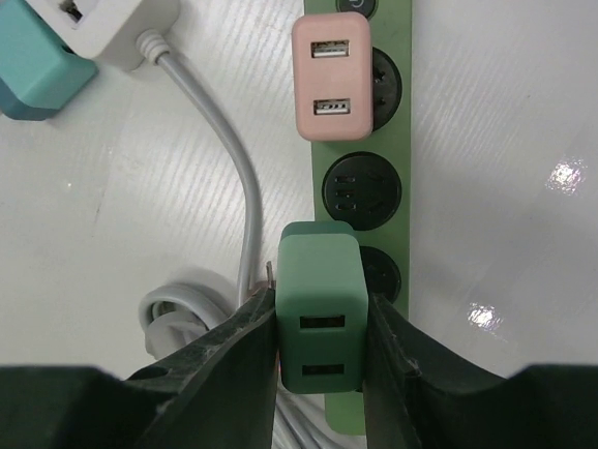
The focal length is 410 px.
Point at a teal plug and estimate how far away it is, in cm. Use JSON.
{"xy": [321, 289], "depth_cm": 11.2}
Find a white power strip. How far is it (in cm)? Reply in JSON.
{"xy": [101, 30], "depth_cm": 17.9}
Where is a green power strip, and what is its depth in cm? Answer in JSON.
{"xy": [389, 142], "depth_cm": 18.3}
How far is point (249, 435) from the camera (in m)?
0.09
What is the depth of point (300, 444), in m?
0.24
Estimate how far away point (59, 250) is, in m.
0.25
